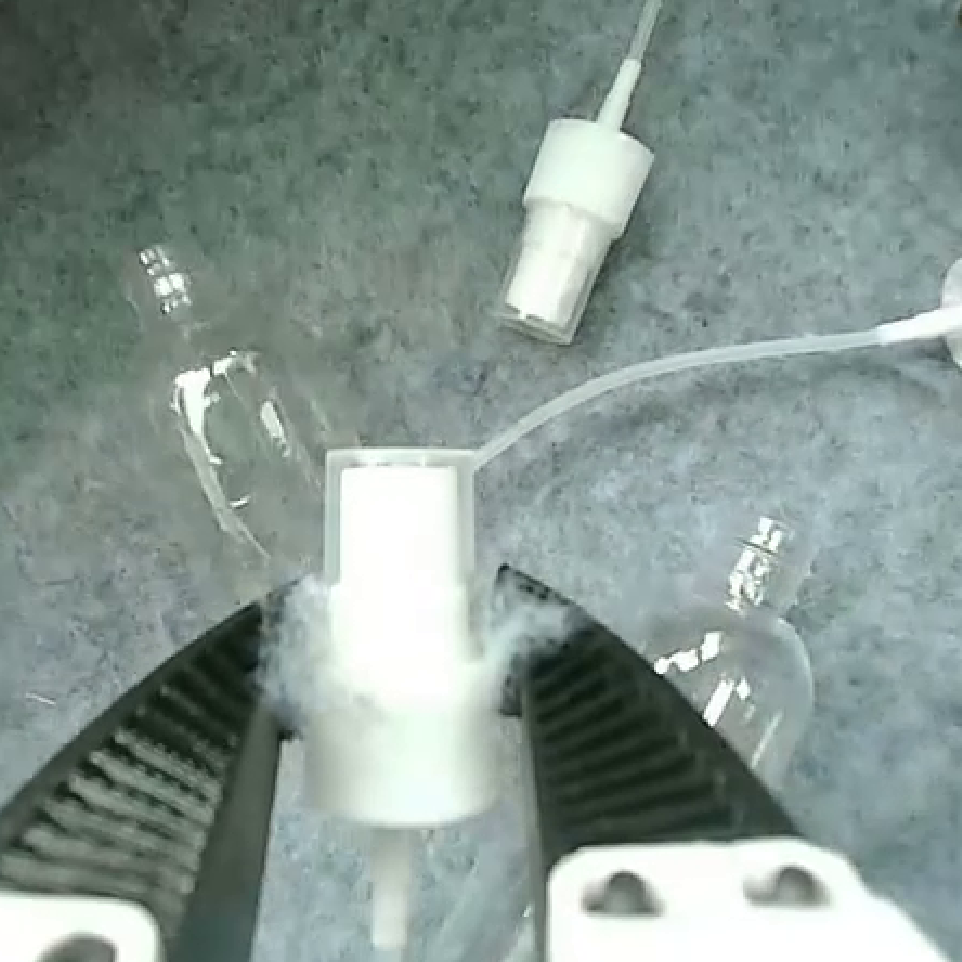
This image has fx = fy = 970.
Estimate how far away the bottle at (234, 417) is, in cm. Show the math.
Real span ≈ 4.6 cm
Endpoints: (152, 431), (341, 400)
Apparent span = sqrt((341 - 152)^2 + (431 - 400)^2) = 192 px
Depth = focal length * real span / apparent span = 970 * 4.6 / 192 = 23.2 cm
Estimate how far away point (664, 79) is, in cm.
21.8
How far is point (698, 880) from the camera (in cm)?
7.8
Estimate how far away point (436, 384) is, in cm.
22.3
